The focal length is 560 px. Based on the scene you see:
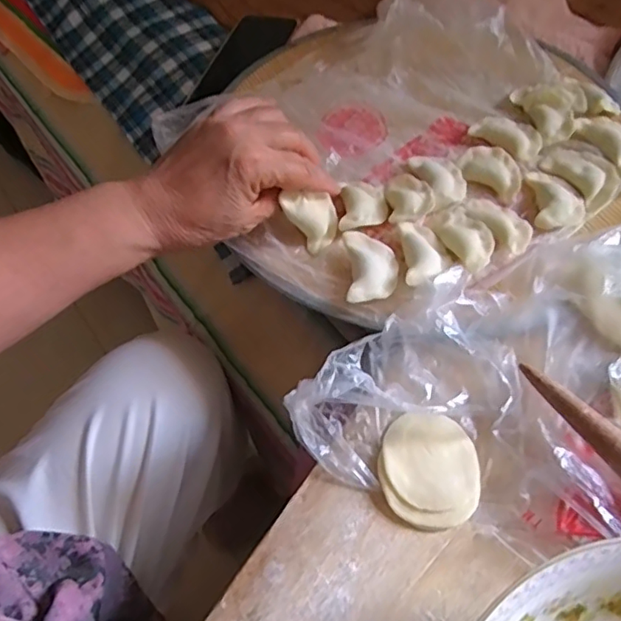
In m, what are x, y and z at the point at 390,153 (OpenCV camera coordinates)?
(0.064, -0.126, 0.452)

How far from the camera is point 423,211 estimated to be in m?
0.40

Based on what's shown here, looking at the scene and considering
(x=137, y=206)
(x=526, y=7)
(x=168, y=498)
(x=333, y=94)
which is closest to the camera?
(x=137, y=206)

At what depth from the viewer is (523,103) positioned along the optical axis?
472 millimetres

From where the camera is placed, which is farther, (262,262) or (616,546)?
(262,262)

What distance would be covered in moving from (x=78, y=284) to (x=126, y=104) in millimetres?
371

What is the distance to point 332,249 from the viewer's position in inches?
15.47

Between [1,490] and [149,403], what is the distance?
0.11m

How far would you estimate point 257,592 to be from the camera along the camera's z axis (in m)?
0.29

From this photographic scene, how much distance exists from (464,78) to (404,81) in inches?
2.10

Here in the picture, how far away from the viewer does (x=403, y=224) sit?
39.2cm

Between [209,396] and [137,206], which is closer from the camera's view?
[137,206]

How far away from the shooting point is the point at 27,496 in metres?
0.38

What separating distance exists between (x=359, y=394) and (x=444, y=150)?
0.24 metres

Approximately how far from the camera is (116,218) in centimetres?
33.3

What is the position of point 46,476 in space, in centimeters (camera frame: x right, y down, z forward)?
(-18.2, 11.5, 38.8)

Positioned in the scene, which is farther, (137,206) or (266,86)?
(266,86)

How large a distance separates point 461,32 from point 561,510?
1.330 ft

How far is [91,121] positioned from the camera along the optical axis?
647 mm

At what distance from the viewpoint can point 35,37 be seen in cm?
75.1

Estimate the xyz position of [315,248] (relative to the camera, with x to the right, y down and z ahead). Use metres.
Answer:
(0.003, -0.044, 0.399)

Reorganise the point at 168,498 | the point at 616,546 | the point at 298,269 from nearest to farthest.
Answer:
the point at 616,546, the point at 298,269, the point at 168,498

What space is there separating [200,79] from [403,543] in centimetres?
50.7
